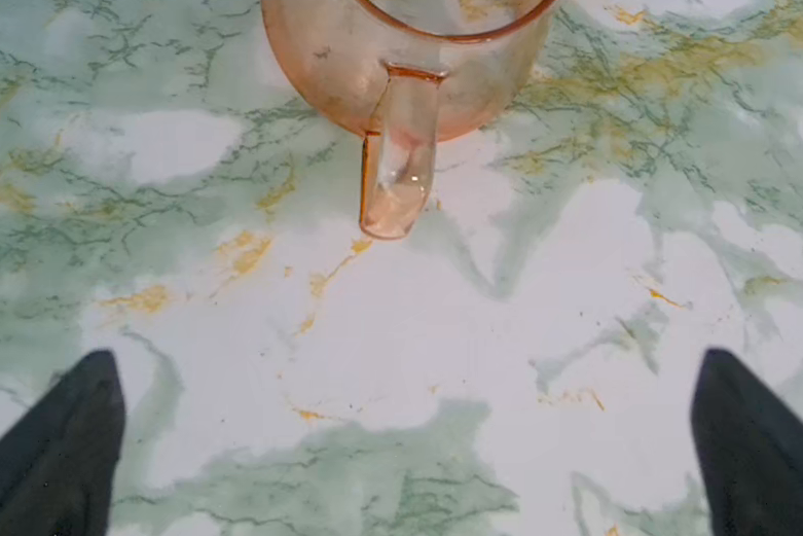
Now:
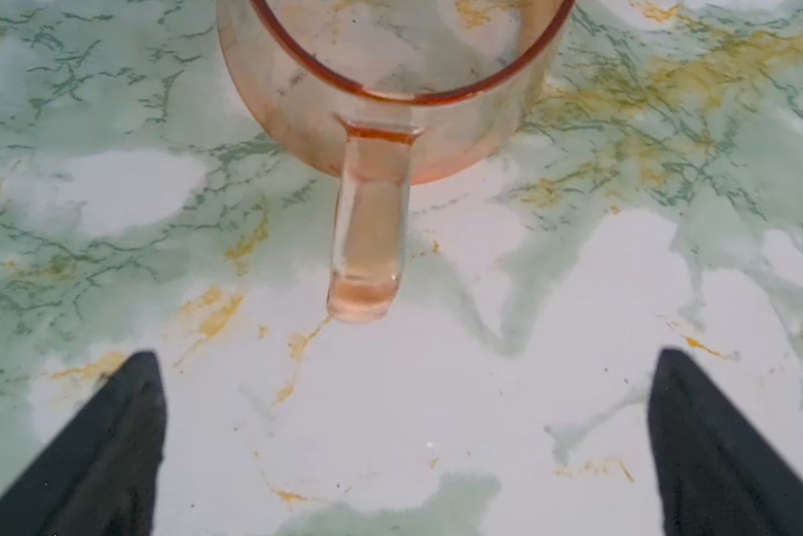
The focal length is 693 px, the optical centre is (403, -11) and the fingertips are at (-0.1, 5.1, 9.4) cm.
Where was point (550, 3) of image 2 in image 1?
out of view
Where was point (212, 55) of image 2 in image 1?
[251, 31]
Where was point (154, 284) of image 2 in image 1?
[194, 226]
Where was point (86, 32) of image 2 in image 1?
[140, 7]
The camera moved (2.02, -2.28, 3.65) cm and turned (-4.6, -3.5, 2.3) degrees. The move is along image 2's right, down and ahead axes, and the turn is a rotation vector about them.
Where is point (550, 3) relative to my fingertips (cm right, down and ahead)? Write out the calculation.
Same point in image 1: out of view, so can't triangulate
Depth by eye ≈ 23.0 cm
Right of the camera = (x − centre x) × depth ÷ focal length = (550 − 403) × 23.0 ÷ 693 = 4.9 cm
Down from the camera = (y − centre y) × depth ÷ focal length = (3 − (-11)) × 23.0 ÷ 693 = 0.5 cm
From the fingertips = (right, down, depth) − fingertips = (4.9, 0.5, 23.0) − (-0.1, 5.1, 9.4) = (5.0, -4.6, 13.6) cm
If I closed now, would that point be between the fingertips? no
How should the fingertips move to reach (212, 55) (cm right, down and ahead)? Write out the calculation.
Same point in image 1: (251, 31)
Lens distortion: small
With the camera's turn undone = (251, 31) rotated by (4.6, 3.5, -2.3) degrees = (296, -20)
Parallax in x = 296 − 212 = 84 px
Pixels from centre = 296 − 403 = -107 px
Depth = (focal length × move right − pixels from centre × move ahead) ÷ parallax = (693 × 2.02 − (-107) × 3.65) ÷ 84 = (1399.86 − (-390.55)) ÷ 84 = 1790.41 ÷ 84 = 21.3 cm
Right of the camera = (x − centre x) × depth ÷ focal length = (212 − 403) × 21.3 ÷ 693 = -5.9 cm
Down from the camera = (y − centre y) × depth ÷ focal length = (55 − (-11)) × 21.3 ÷ 693 = 2.0 cm
From the fingertips = (right, down, depth) − fingertips = (-5.9, 2.0, 21.3) − (-0.1, 5.1, 9.4) = (-5.8, -3.1, 11.9) cm
If I closed now, would that point be between the fingertips? no
